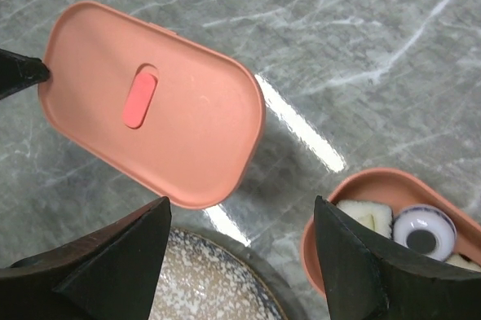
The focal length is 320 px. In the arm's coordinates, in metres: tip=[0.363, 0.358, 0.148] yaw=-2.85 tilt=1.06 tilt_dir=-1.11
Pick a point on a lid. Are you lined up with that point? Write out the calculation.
Lid: pixel (159, 105)
Where the gripper would land if lowered straight down: (291, 211)
Error right in the picture: about -0.073 m
Error up in the picture: about 0.069 m
Picture right, in the arm's axes = (cos(yaw), sin(yaw)) = (cos(-2.85), sin(-2.85)) = (-0.958, -0.287)
Picture up, in the arm's axes = (-sin(yaw), cos(yaw)) = (0.287, -0.958)
Move = error right * picture right + error up * picture up = -0.073 * (-0.958, -0.287) + 0.069 * (0.287, -0.958) = (0.090, -0.045) m
New position = tip + move = (0.363, 0.358) + (0.090, -0.045) = (0.453, 0.313) m
Length of the move = sqrt(0.090^2 + (-0.045)^2) = 0.101 m
Lined up (within 0.02 m)? 0.101 >= 0.02, so no
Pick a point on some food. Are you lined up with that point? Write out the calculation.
Food: pixel (372, 215)
Where the gripper would land if lowered straight down: (291, 211)
Error right in the picture: about 0.064 m
Error up in the picture: about -0.005 m
Picture right, in the arm's axes = (cos(yaw), sin(yaw)) = (cos(-2.85), sin(-2.85)) = (-0.958, -0.287)
Picture up, in the arm's axes = (-sin(yaw), cos(yaw)) = (0.287, -0.958)
Move = error right * picture right + error up * picture up = 0.064 * (-0.958, -0.287) + (-0.005) * (0.287, -0.958) = (-0.063, -0.014) m
New position = tip + move = (0.363, 0.358) + (-0.063, -0.014) = (0.300, 0.344) m
Length of the move = sqrt((-0.063)^2 + (-0.014)^2) = 0.065 m
Lined up (within 0.02 m)? 0.065 >= 0.02, so no
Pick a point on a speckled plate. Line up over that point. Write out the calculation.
Speckled plate: pixel (215, 313)
Where the gripper would land if lowered straight down: (291, 211)
Error right in the picture: about -0.065 m
Error up in the picture: about -0.087 m
Picture right, in the arm's axes = (cos(yaw), sin(yaw)) = (cos(-2.85), sin(-2.85)) = (-0.958, -0.287)
Picture up, in the arm's axes = (-sin(yaw), cos(yaw)) = (0.287, -0.958)
Move = error right * picture right + error up * picture up = -0.065 * (-0.958, -0.287) + (-0.087) * (0.287, -0.958) = (0.037, 0.102) m
New position = tip + move = (0.363, 0.358) + (0.037, 0.102) = (0.400, 0.460) m
Length of the move = sqrt(0.037^2 + 0.102^2) = 0.109 m
Lined up to begin with (within 0.02 m)? 0.109 >= 0.02, so no
